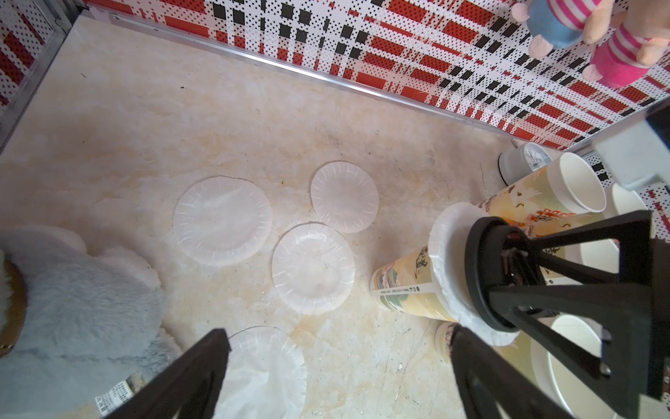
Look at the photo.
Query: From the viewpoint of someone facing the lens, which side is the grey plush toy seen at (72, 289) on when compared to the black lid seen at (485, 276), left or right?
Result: right
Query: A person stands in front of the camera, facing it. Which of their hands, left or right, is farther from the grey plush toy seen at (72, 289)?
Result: left
